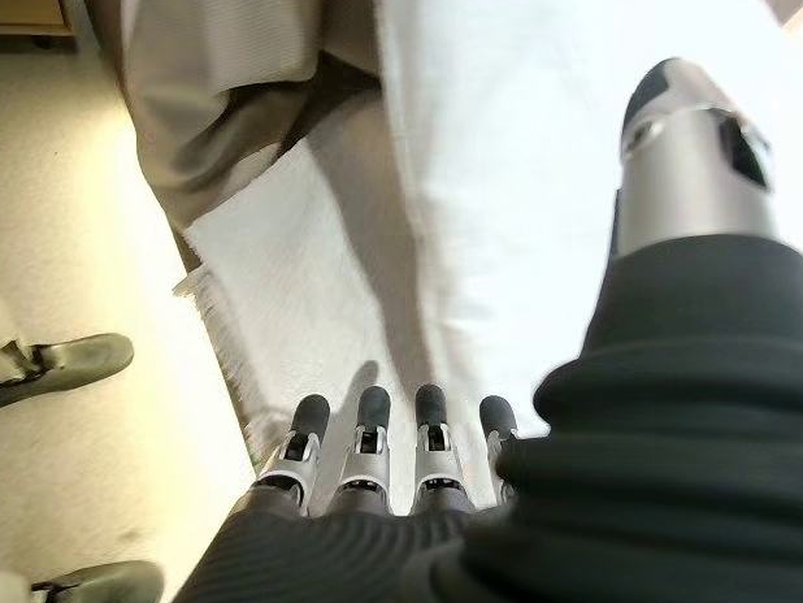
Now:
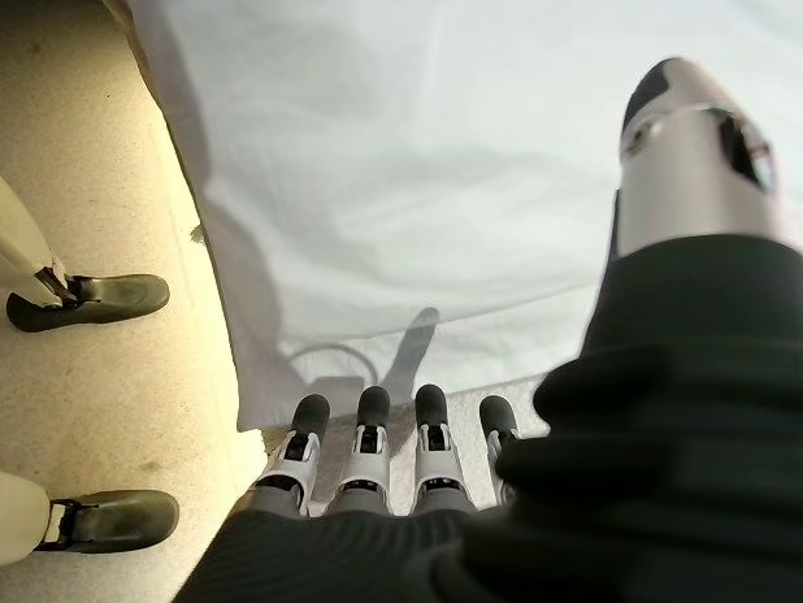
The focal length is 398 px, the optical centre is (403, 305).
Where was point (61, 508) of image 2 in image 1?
[42, 594]
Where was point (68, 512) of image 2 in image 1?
[48, 597]
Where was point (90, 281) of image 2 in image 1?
[50, 348]
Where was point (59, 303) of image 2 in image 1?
[19, 376]
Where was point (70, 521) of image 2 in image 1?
out of view
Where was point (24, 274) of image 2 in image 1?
out of view
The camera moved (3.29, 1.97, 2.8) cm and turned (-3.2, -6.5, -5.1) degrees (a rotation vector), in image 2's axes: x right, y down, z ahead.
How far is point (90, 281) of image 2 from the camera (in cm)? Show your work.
Match in image 1: (50, 348)
Lens distortion: small
Without the rotation = (50, 348) rotated by (3.2, 6.5, 5.1) degrees = (123, 296)
Disparity in x = 123 - 90 = 33 px
Pixels from centre = 123 - 403 = -280 px
Depth = (focal length * move right - pixels from centre * move ahead) / disparity = (398 * 3.29 - (-280) * 2.8) / 33 = (1309.42 - (-784)) / 33 = 2093.42 / 33 = 63.4 cm
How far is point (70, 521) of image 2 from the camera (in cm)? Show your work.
Match in image 1: out of view, so can't triangulate
Estimated depth: about 53.8 cm
